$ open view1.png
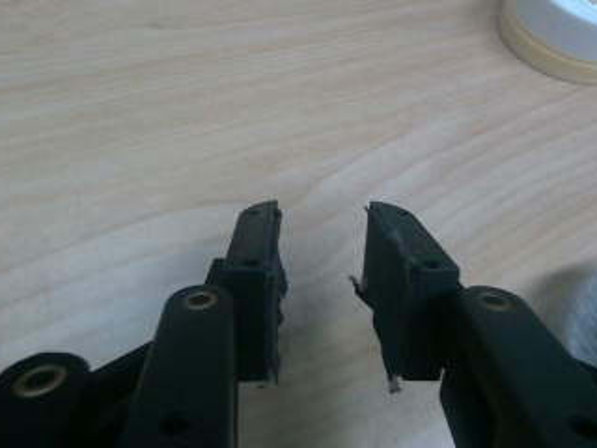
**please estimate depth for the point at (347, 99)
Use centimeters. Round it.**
17cm.

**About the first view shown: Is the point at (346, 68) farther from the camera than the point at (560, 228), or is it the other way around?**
The point at (346, 68).

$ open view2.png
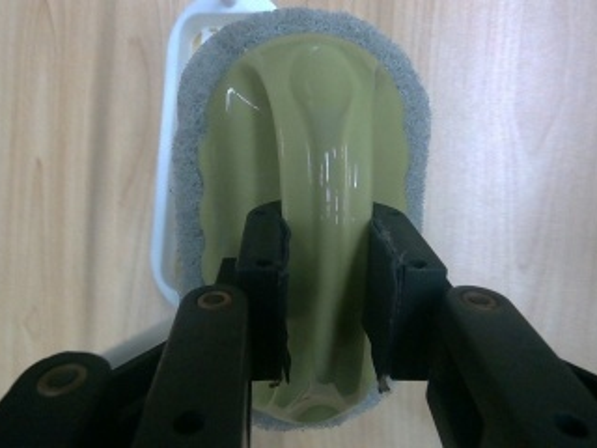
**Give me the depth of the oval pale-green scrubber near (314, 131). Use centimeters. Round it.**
9cm.

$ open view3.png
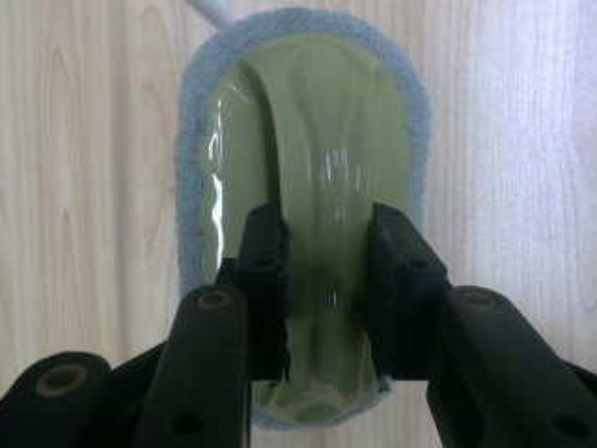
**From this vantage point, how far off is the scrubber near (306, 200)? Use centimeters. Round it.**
9cm.

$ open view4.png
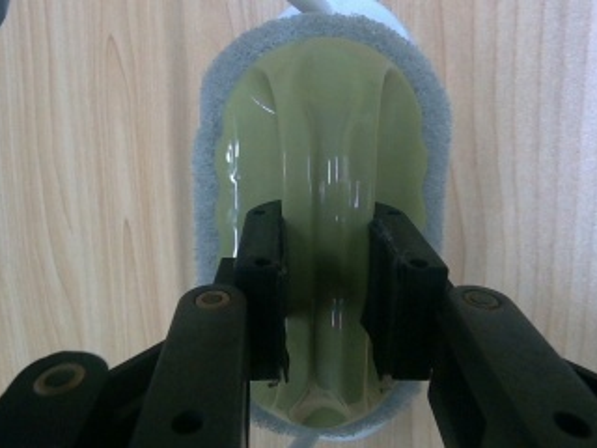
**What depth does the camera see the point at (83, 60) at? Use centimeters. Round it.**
22cm.

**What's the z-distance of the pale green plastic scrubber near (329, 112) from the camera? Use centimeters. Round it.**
9cm.

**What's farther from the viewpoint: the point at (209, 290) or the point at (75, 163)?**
The point at (75, 163).

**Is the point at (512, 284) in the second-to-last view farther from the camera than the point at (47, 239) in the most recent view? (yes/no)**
No.

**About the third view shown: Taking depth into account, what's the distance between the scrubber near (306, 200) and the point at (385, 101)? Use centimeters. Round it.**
4cm.

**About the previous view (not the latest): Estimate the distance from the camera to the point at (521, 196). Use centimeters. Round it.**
19cm.

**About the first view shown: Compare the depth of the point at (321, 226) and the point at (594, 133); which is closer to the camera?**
The point at (321, 226).

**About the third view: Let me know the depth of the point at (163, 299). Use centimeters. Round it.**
23cm.

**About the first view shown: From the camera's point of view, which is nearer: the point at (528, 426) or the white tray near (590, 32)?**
The point at (528, 426).

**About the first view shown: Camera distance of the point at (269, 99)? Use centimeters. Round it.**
17cm.

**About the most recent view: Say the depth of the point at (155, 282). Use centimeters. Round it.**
22cm.

